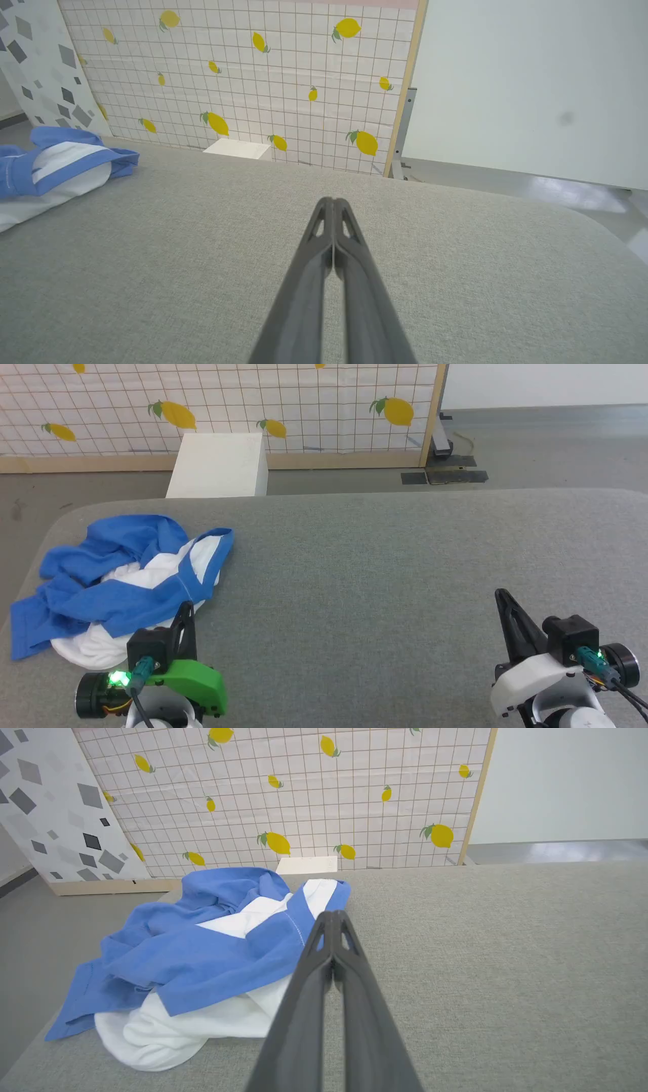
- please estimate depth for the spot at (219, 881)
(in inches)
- 12.8 inches
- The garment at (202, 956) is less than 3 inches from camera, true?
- no
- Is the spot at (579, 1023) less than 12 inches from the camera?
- yes
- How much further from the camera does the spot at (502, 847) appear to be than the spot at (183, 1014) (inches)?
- 35.2 inches
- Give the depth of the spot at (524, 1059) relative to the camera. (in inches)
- 6.8 inches
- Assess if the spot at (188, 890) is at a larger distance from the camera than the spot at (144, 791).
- no
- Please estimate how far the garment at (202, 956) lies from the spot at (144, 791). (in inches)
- 35.8 inches
